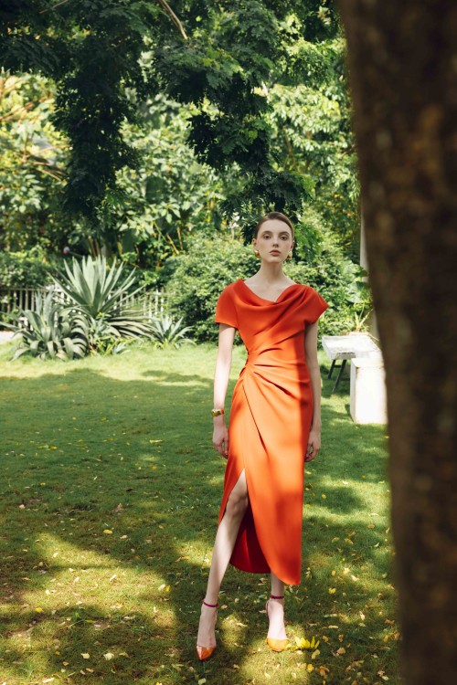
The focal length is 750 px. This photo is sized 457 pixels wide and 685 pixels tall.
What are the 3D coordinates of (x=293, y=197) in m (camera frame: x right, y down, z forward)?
(0.55, -1.23, 6.33)

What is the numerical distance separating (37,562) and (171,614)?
1.15m

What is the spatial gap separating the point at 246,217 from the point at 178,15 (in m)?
3.05

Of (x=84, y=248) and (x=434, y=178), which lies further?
(x=84, y=248)

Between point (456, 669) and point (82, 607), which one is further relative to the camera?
point (82, 607)

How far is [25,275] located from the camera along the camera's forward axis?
18.8 meters

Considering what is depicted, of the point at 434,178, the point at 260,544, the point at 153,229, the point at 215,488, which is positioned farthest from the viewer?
the point at 153,229

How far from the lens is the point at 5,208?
65.4 feet

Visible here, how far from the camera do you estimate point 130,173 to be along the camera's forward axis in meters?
19.8

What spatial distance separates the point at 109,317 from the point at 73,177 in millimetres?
9449

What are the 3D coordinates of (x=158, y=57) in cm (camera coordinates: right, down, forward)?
(-61, -249, 654)

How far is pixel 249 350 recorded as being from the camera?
152 inches

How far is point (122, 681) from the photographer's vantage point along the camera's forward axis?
3.39 meters

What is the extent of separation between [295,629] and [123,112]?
5397 mm

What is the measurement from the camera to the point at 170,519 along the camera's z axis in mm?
5656

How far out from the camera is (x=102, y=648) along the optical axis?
12.1 ft

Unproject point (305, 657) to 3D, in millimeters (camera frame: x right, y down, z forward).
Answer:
(375, 1528, 3633)

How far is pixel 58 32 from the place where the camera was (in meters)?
7.66

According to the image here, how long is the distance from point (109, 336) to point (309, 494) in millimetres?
10214

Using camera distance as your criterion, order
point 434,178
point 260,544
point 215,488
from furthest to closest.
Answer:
point 215,488, point 260,544, point 434,178

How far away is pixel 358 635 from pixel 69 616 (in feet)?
5.03

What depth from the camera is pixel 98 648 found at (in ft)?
12.0
